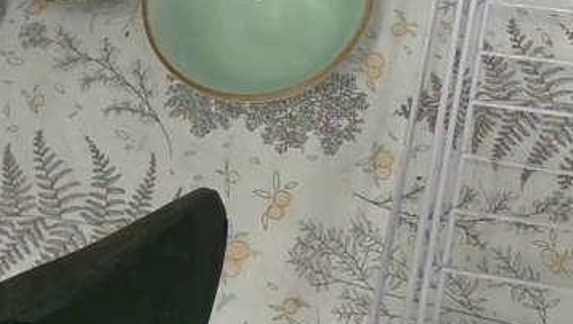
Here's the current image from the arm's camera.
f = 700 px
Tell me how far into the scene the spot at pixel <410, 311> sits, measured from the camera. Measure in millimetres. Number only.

365

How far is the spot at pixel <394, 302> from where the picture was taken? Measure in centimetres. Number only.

36.9

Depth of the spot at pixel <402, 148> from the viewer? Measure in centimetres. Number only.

38.8

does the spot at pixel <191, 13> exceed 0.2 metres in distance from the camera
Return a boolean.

True

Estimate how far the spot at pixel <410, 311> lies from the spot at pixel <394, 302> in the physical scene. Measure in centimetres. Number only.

1.0

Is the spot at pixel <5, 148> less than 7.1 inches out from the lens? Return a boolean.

False

